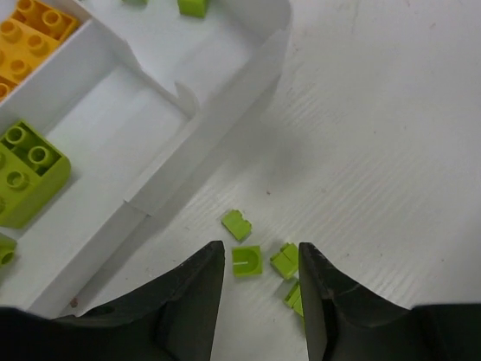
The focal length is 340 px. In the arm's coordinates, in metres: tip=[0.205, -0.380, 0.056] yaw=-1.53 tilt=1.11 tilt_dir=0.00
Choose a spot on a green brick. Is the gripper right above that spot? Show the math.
Green brick: at (246, 257)
Spot straight below the gripper: (262, 257)
Error right in the picture ≈ -0.009 m
Error up in the picture ≈ -0.001 m
Picture right, in the arm's axes = (cos(yaw), sin(yaw)) = (cos(-1.53), sin(-1.53)) = (0.041, -0.999)
Picture up, in the arm's axes = (-sin(yaw), cos(yaw)) = (0.999, 0.041)
Move = error right × picture right + error up × picture up = -0.009 × (0.041, -0.999) + (-0.001) × (0.999, 0.041) = (-0.001, 0.009) m
Goal = tip + move = (0.205, -0.380) + (-0.001, 0.009) = (0.204, -0.371) m
Length of the move = √((-0.001)² + 0.009²) = 0.009 m
Lined up (within 0.02 m)? 0.009 < 0.02, so yes
